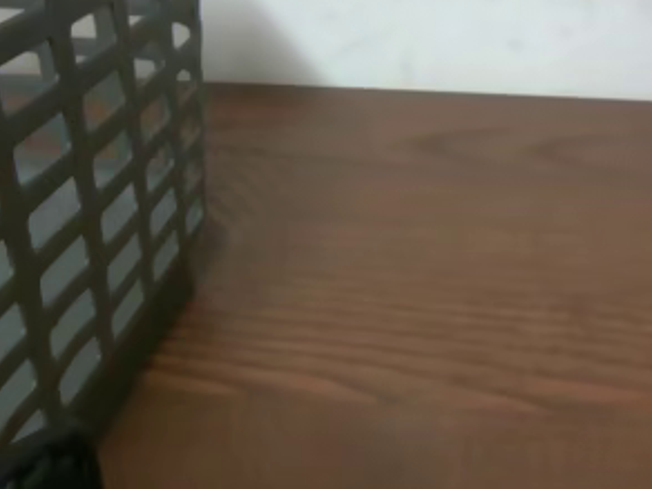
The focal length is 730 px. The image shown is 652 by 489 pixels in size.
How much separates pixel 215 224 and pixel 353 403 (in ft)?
0.559

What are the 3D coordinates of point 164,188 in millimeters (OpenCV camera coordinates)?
(-67, -24, 322)

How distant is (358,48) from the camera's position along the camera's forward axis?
59.4 cm

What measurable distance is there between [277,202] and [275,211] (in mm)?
12

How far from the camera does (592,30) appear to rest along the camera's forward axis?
0.541 m

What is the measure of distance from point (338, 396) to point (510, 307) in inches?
4.09

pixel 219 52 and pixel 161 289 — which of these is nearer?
pixel 161 289

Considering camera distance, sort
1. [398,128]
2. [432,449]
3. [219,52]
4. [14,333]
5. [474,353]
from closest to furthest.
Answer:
[14,333] < [432,449] < [474,353] < [398,128] < [219,52]

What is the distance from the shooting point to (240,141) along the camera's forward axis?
1.788 ft

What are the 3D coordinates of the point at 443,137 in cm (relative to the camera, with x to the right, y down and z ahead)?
(8.9, -8.0, 53.6)

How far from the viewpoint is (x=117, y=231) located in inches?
11.18

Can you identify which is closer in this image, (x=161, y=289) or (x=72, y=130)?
(x=72, y=130)

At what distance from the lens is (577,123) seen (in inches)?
21.38

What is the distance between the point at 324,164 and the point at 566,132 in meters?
0.185

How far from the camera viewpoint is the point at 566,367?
1.092ft

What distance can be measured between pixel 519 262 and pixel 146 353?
0.200 m

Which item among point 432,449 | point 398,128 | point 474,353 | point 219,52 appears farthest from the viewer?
point 219,52

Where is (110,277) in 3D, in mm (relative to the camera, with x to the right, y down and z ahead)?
(-79, 12, 290)

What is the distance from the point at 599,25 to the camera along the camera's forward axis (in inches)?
21.16

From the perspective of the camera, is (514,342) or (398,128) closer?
(514,342)

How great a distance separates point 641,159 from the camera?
491 millimetres

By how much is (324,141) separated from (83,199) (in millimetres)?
301

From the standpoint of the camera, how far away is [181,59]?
1.030 feet
